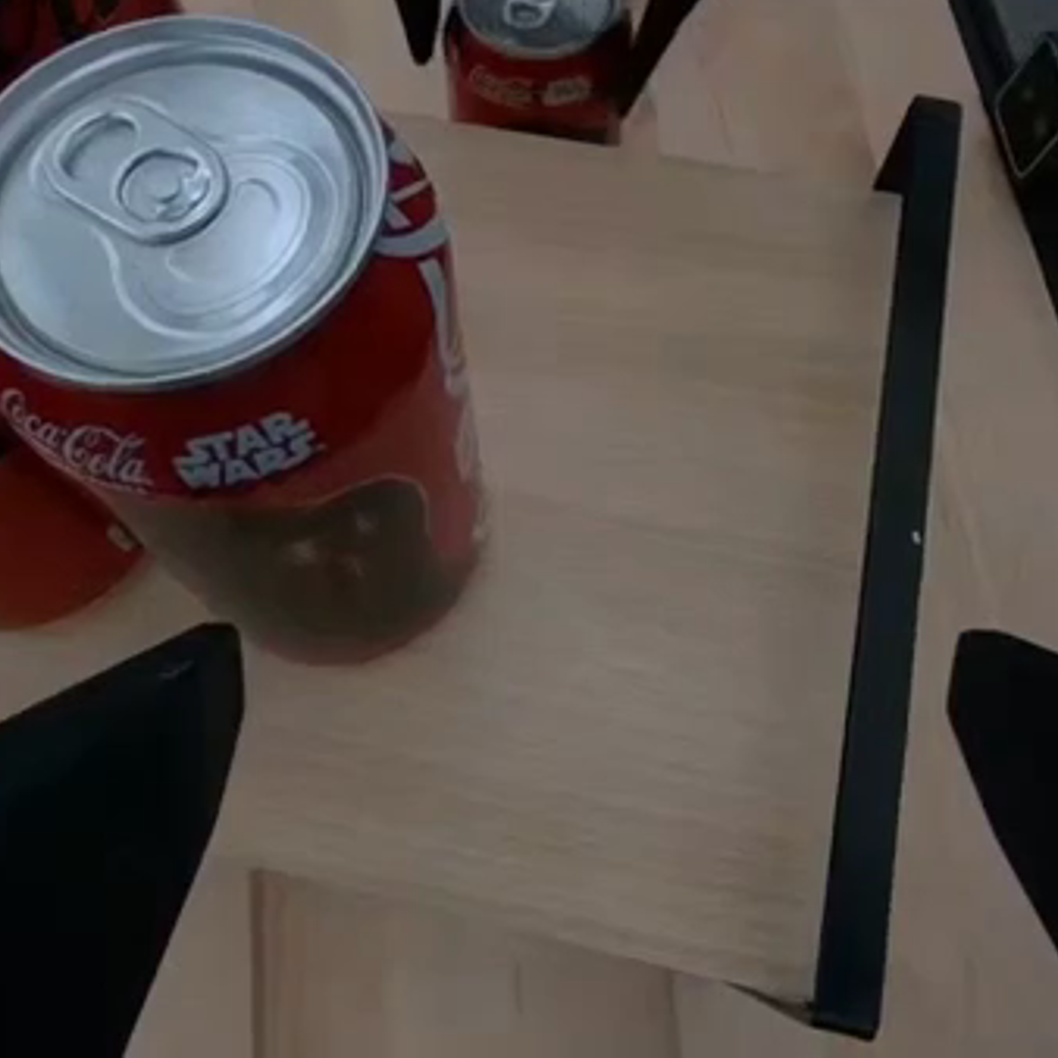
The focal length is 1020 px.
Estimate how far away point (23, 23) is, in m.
0.186
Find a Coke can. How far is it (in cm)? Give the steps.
Location: (198, 245)
Edge pixels: (91, 486), (414, 163)
Size in the image = √((414 − 91)² + (486 − 163)²) = 457 px
Actual size ≈ 5.7 cm
Depth = focal length × actual size / size in the image = 1020 × 5.7 / 457 = 12.7 cm
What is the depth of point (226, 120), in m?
0.126
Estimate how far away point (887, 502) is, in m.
0.202
